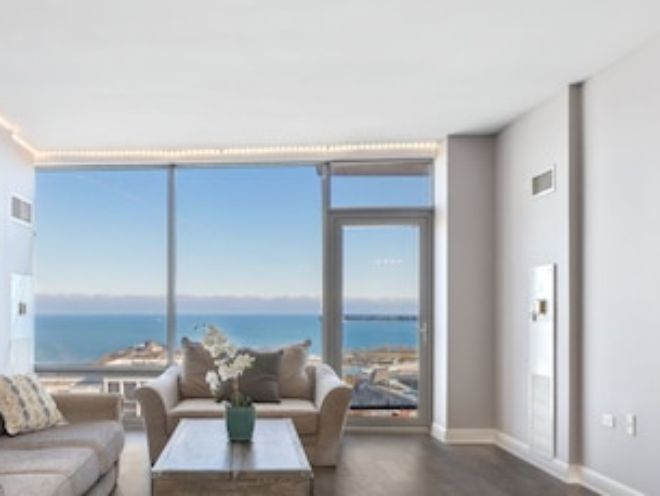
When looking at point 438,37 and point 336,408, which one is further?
point 336,408

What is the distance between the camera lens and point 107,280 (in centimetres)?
714

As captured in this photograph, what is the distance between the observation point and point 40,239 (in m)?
6.37

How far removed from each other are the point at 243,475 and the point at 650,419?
97.9 inches

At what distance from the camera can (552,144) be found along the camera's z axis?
17.2 ft

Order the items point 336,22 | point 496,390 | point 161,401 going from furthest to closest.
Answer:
point 496,390 > point 161,401 > point 336,22

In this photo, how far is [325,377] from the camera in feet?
18.0

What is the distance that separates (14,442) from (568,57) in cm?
408

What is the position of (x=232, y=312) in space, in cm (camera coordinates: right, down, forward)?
(-107, 71, 701)

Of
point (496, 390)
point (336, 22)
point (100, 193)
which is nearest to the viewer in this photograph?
point (336, 22)

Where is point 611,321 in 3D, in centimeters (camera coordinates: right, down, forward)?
(178, 50, 450)

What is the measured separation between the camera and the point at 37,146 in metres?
6.05

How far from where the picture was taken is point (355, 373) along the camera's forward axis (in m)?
6.54

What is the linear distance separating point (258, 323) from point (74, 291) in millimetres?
2138

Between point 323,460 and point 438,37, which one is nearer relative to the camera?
point 438,37

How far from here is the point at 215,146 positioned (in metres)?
6.26

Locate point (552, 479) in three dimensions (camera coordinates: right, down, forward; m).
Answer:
(1.54, 1.64, 4.74)

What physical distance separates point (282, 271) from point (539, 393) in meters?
2.99

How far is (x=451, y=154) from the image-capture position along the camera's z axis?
6265 millimetres

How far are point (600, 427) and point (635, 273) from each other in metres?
1.05

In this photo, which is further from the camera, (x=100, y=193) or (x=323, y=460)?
(x=100, y=193)

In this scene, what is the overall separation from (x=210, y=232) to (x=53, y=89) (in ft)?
8.83

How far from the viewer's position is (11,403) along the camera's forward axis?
375 centimetres
